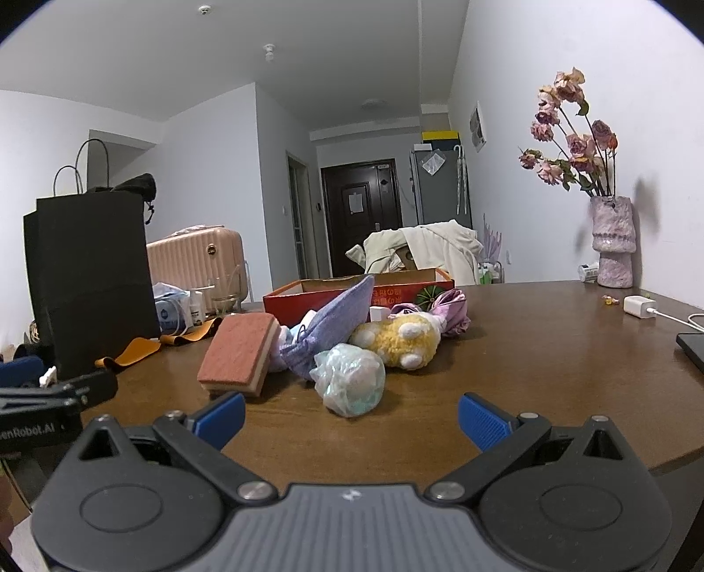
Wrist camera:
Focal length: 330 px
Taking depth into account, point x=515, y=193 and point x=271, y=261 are 7.4 ft apart.
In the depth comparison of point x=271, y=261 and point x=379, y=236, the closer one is point x=379, y=236.
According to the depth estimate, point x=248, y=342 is 1.1 ft from the camera.
